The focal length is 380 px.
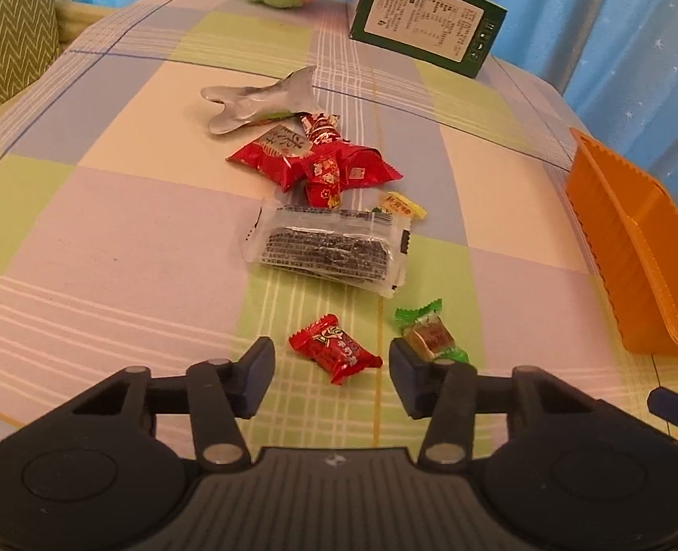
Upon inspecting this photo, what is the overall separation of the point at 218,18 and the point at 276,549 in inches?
21.36

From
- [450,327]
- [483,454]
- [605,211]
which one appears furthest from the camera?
[605,211]

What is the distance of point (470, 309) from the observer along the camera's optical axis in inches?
9.52

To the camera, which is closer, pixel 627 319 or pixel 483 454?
pixel 483 454

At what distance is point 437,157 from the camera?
335 millimetres

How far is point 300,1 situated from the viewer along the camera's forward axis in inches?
18.07

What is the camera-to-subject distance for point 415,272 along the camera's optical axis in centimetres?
24.7

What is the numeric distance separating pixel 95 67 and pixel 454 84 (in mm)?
447

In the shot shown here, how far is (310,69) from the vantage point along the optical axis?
30.1 cm

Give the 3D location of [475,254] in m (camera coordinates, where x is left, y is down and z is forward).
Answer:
(-0.103, -0.015, 0.274)

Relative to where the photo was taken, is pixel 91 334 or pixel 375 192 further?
pixel 375 192

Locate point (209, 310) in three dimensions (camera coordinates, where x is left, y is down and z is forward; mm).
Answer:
(68, 19, 191)

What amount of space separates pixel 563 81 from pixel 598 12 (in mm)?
194

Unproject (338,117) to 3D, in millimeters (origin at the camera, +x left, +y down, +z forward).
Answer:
(0, -132, 300)

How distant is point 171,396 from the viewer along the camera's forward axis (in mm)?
89

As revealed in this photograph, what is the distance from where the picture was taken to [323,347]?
182 millimetres

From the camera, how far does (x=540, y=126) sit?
18.67 inches

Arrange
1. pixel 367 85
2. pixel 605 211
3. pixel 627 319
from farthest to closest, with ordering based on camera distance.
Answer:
1. pixel 367 85
2. pixel 605 211
3. pixel 627 319

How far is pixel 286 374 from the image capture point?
18.4cm

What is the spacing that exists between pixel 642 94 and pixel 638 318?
0.76 meters

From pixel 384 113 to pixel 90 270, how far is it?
301 mm

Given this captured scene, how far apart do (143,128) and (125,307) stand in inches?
6.18

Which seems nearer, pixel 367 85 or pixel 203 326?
pixel 203 326
